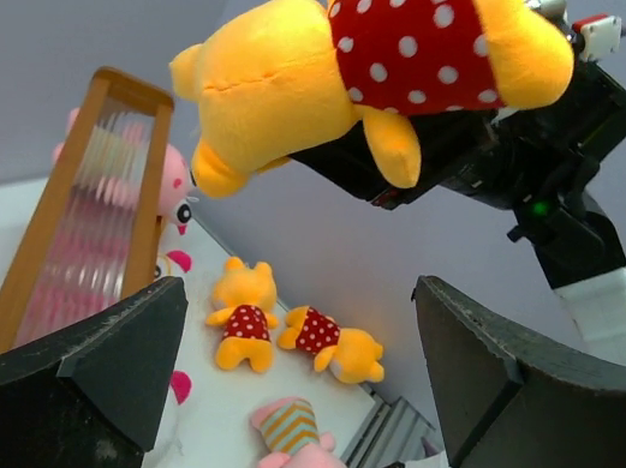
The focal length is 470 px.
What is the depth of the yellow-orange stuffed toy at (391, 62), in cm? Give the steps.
True size ≈ 17.4 cm
Endpoints: (199, 106), (554, 26)
Apparent size = sqrt((554 - 199)^2 + (106 - 26)^2) = 364 px
Distance = focal length * true size / apparent size = 470 * 17.4 / 364 = 22.5 cm
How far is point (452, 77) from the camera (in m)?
0.213
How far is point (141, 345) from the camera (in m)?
0.111
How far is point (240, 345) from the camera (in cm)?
73.9
